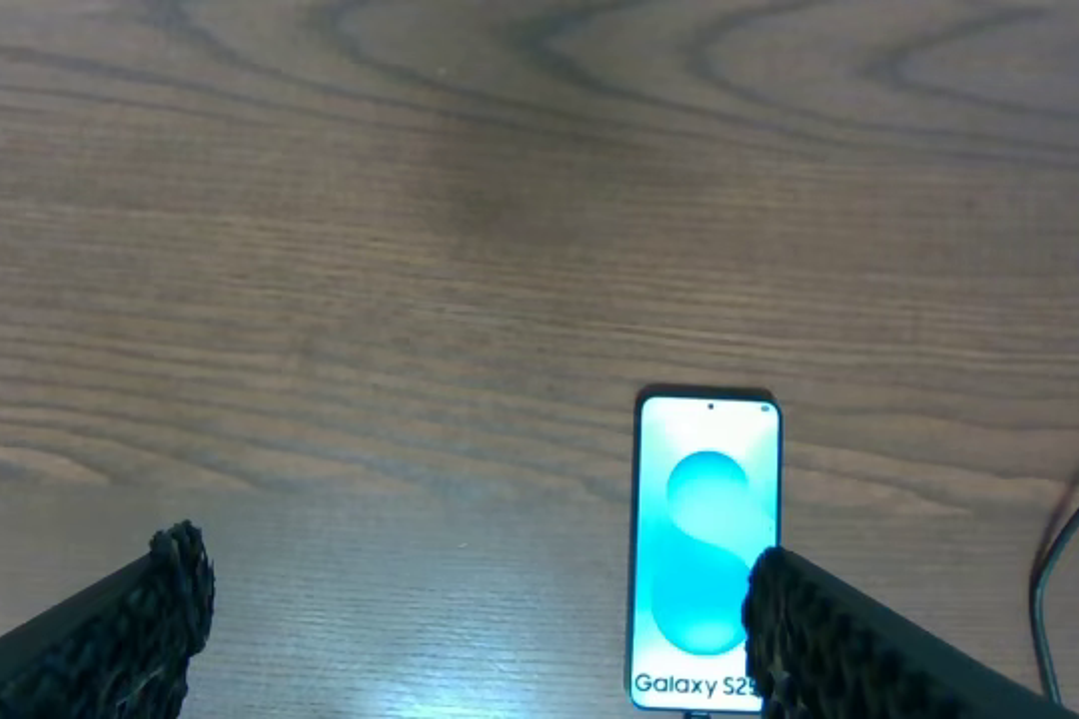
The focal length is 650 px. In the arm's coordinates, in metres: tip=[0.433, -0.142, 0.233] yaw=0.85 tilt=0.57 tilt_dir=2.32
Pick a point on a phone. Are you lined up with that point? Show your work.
Phone: at (704, 552)
Going straight down, the gripper lands at: (444, 479)
Error right in the picture ≈ 0.132 m
Error up in the picture ≈ -0.035 m
Picture right, in the arm's axes = (cos(yaw), sin(yaw)) = (cos(0.85), sin(0.85)) = (0.660, 0.751)
Picture up, in the arm's axes = (-sin(yaw), cos(yaw)) = (-0.751, 0.660)
Move = error right * picture right + error up * picture up = 0.132 * (0.660, 0.751) + (-0.035) * (-0.751, 0.660) = (0.113, 0.076) m
New position = tip + move = (0.433, -0.142) + (0.113, 0.076) = (0.546, -0.066) m
Distance to move = sqrt(0.113^2 + 0.076^2) = 0.136 m
Lined up (within 0.02 m)? 0.136 >= 0.02, so no
